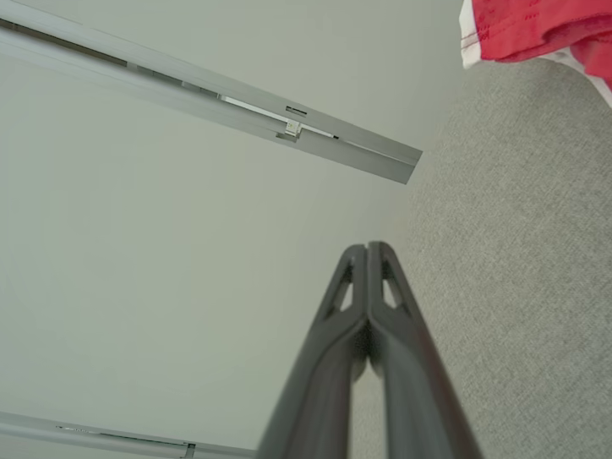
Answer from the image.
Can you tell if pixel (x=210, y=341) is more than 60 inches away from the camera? no
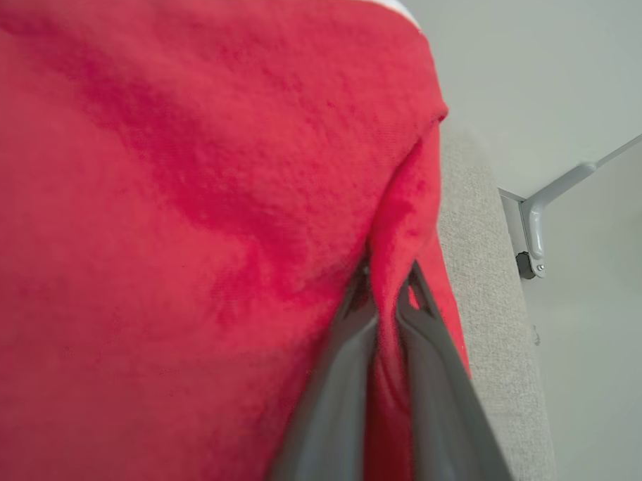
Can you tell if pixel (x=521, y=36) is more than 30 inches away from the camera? no
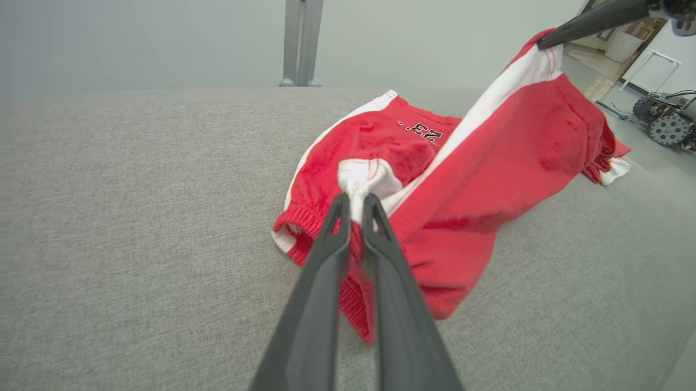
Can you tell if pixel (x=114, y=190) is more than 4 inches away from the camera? yes
